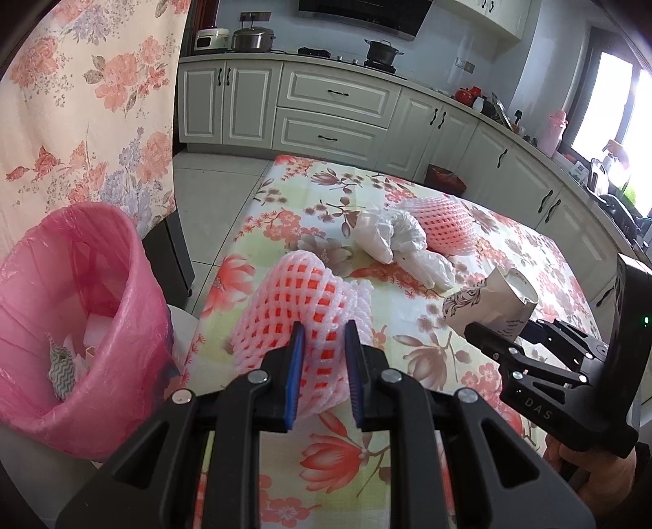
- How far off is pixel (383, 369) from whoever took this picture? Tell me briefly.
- The depth is 8.3 cm.
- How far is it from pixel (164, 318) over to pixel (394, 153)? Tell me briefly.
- Roughly 172.0 cm in a straight line.
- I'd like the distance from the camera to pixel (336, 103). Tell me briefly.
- About 133.9 cm.
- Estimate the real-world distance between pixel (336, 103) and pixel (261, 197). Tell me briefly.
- Looks like 137.4 cm.
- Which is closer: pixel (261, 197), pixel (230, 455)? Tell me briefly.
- pixel (230, 455)
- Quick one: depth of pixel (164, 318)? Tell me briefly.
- Close to 19.6 cm.
